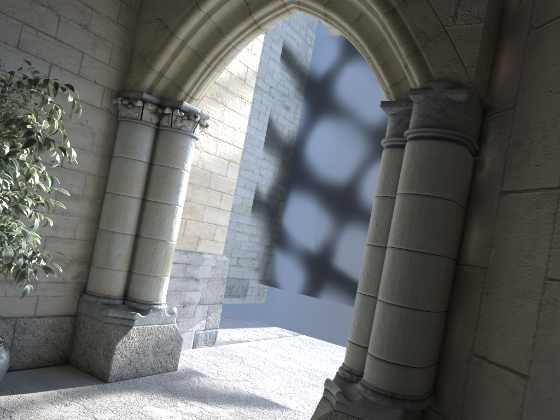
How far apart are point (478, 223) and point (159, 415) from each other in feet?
5.95

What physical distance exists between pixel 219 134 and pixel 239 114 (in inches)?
12.4

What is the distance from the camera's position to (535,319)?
1694 mm

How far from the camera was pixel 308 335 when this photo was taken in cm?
899

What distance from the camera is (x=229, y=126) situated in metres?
4.00

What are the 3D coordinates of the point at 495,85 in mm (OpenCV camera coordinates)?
(964, -661, 2170)

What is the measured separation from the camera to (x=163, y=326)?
3120 mm

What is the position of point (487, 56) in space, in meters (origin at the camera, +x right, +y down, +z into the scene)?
(0.90, -0.77, 2.11)

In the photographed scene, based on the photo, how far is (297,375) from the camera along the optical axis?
3.74 meters

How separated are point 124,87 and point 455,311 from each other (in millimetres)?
2376

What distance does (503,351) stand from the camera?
5.95 ft

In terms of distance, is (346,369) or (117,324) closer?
(346,369)

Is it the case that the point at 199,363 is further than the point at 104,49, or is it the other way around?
the point at 199,363

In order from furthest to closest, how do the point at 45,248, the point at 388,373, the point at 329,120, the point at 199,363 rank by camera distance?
the point at 329,120
the point at 199,363
the point at 45,248
the point at 388,373

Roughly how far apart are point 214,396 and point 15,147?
178cm

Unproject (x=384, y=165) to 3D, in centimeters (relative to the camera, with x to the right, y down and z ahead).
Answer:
(49, -31, 228)

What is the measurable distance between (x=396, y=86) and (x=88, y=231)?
2009 millimetres

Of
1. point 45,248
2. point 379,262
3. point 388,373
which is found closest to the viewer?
point 388,373

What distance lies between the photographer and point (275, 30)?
7565mm

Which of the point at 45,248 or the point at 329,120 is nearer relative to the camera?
the point at 45,248

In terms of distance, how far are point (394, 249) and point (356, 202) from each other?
7.18 feet

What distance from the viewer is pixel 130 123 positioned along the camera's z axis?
298 cm

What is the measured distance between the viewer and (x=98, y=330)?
290 cm
